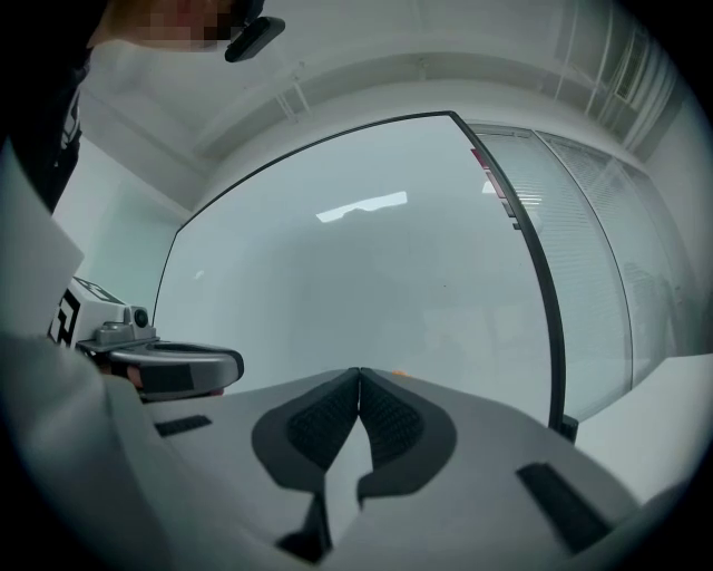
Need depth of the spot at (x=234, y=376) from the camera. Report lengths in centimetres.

approx. 10.3 centimetres

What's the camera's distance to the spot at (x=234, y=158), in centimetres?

approx. 146.1 centimetres

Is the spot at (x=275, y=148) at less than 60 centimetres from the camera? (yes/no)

no

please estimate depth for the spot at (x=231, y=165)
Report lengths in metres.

approx. 1.410 metres

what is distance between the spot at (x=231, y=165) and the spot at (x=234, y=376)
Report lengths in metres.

approx. 2.369 metres

